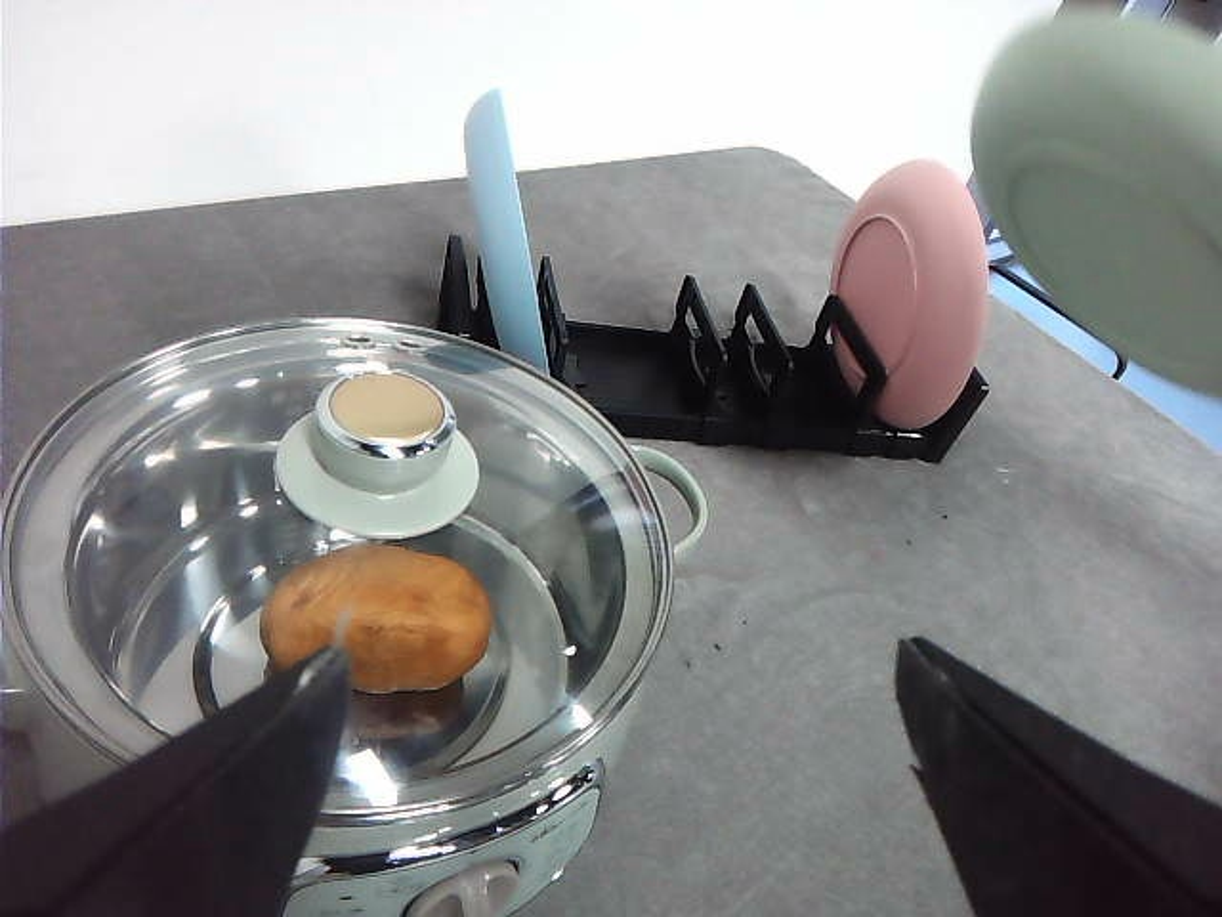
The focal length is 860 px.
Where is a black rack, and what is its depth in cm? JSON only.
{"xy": [680, 383], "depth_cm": 68.8}
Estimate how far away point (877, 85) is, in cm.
122.5
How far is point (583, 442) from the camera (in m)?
0.42
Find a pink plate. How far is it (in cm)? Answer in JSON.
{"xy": [909, 268], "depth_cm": 60.2}
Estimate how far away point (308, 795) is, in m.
0.11
